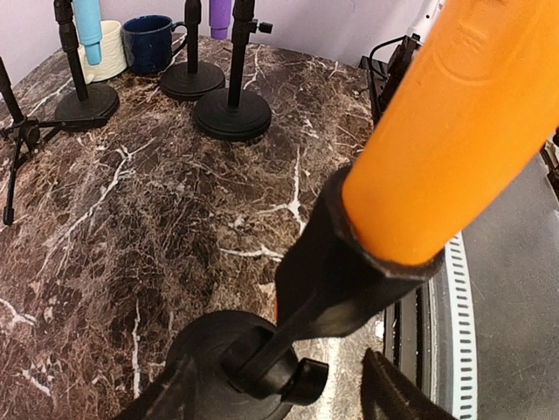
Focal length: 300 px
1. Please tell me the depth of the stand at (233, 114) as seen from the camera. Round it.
16in
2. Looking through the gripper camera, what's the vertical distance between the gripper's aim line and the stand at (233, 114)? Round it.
2in up
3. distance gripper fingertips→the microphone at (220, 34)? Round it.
17in
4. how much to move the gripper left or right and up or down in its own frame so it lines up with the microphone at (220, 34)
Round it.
3in left; 7in up
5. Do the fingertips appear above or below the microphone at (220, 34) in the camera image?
below
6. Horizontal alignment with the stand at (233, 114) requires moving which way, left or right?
left
